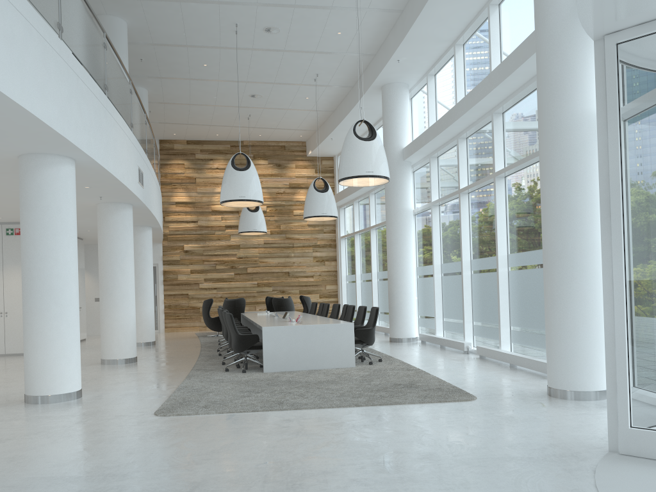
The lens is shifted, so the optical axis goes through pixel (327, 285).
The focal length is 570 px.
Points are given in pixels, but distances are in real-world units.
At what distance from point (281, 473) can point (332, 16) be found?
983 centimetres

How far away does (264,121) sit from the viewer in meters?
18.0

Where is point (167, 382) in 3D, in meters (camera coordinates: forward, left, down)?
(8.44, 2.39, 1.44)

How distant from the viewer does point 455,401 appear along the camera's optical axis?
6331mm

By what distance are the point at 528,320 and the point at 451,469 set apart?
5541mm

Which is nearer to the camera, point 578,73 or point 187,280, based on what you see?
point 578,73

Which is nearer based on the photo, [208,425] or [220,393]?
[208,425]

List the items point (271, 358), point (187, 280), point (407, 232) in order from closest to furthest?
point (271, 358) → point (407, 232) → point (187, 280)

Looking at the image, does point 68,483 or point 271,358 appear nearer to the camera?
point 68,483

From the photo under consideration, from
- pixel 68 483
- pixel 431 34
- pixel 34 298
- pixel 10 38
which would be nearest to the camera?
pixel 68 483

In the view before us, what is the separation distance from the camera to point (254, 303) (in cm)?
2016

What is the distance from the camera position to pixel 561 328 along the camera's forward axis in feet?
20.6

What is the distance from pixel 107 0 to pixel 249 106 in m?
6.36

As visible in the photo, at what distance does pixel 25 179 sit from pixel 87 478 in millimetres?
4502

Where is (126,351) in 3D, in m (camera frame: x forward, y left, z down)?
(10.91, 3.87, 1.27)

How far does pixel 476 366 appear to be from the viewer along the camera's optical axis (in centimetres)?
909

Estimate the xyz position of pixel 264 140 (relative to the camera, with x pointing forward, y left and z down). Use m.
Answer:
(20.29, 2.25, -5.17)

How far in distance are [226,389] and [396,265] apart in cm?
685

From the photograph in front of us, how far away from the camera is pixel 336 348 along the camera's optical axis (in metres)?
9.25

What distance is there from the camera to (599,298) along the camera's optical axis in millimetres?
6207

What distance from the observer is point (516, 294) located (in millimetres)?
9389

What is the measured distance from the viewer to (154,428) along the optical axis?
18.1 ft

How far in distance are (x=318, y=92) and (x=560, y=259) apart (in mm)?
10888
